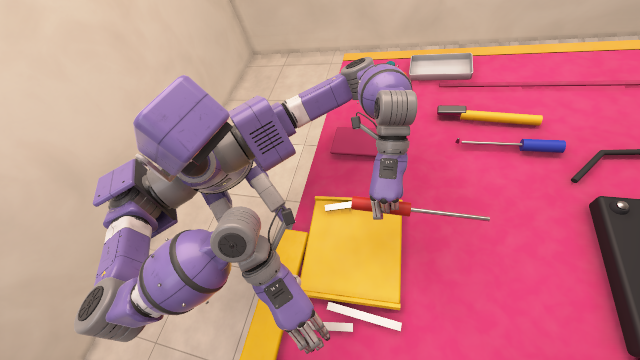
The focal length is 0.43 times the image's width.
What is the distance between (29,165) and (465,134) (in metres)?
1.75

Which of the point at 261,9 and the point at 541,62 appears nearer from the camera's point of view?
the point at 541,62

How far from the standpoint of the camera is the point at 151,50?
173.0 cm

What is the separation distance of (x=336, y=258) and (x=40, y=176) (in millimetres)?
1394

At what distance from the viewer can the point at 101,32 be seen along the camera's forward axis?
1452 millimetres

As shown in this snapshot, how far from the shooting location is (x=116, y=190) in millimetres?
666

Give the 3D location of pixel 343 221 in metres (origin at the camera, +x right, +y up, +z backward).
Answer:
(0.068, -0.120, -0.824)

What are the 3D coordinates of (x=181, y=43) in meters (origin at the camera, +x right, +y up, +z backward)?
(-0.943, 0.930, -1.942)

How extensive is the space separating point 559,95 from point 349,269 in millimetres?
881

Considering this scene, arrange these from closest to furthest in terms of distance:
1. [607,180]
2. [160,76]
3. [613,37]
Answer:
[607,180], [160,76], [613,37]

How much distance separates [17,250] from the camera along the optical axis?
3.972ft

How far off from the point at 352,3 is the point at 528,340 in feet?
7.57

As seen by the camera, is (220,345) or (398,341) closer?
(398,341)

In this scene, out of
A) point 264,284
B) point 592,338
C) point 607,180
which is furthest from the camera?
point 607,180

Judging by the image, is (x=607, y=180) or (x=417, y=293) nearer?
(x=417, y=293)

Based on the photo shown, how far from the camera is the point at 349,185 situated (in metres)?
0.90

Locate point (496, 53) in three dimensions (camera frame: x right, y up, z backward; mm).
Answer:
(669, 479, -1080)

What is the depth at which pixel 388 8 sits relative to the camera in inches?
84.26

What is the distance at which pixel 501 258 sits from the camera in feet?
2.29

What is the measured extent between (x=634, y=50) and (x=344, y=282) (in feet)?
4.05

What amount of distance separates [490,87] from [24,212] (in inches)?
76.18

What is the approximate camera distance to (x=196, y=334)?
146.0 centimetres

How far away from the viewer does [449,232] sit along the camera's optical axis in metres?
0.76
